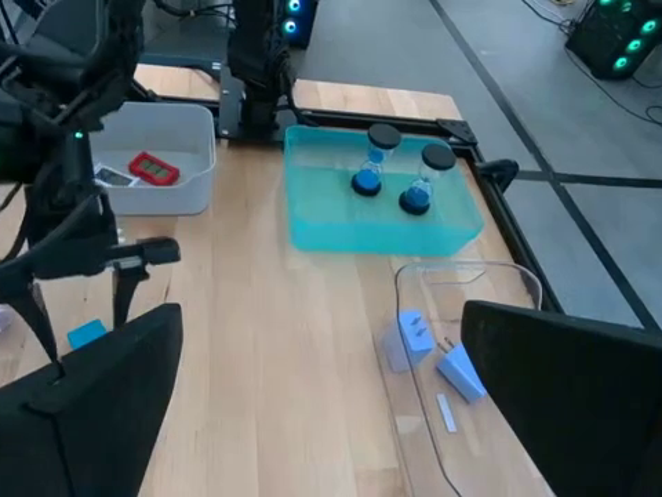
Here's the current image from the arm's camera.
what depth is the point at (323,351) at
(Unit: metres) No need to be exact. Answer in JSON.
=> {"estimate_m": 0.5}
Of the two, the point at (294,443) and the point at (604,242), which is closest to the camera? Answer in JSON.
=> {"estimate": "point at (294,443)"}
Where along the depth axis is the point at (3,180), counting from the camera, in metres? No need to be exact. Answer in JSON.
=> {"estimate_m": 0.3}
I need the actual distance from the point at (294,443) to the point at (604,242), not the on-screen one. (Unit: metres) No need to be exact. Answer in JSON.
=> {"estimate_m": 2.1}
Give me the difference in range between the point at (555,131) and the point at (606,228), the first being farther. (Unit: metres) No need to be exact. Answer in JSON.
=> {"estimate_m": 0.5}
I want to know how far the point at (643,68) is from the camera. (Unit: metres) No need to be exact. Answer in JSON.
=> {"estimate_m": 3.4}
